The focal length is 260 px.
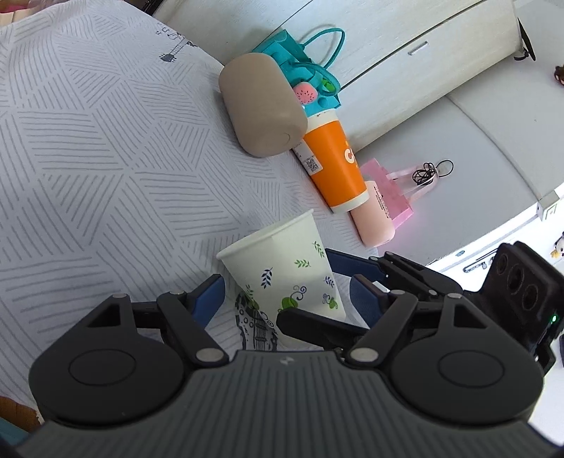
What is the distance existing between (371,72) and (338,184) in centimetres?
77.4

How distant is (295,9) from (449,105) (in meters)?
0.81

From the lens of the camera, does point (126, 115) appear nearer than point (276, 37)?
Yes

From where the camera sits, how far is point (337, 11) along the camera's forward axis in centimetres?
64.9

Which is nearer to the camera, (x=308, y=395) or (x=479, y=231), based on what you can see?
(x=308, y=395)

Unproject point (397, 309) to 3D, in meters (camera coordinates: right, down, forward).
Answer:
(0.040, 0.033, 0.084)

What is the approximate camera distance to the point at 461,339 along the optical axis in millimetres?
56

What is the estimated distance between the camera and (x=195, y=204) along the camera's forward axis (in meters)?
0.18

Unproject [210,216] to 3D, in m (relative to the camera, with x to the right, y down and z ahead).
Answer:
(-0.055, -0.001, 0.190)

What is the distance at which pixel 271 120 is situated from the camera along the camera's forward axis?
0.23m

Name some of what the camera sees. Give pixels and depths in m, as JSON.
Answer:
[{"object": "patterned tablecloth", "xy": [88, 176], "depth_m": 0.121}, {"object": "orange cup", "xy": [335, 162], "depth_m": 0.334}, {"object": "pink bottle", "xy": [374, 215], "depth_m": 0.402}, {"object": "teal bag", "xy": [303, 67], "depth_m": 0.634}, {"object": "pink box", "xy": [391, 190], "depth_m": 0.936}, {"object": "tan cup", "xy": [261, 106], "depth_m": 0.232}]

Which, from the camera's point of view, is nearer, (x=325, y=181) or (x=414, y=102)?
(x=325, y=181)

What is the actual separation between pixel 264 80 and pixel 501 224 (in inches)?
33.31

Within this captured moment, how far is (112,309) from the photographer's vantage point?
0.266 ft

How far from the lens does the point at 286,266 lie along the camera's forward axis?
146 millimetres

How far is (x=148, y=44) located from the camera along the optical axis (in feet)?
0.71

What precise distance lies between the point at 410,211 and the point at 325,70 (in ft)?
1.82

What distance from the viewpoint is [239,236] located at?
7.99 inches
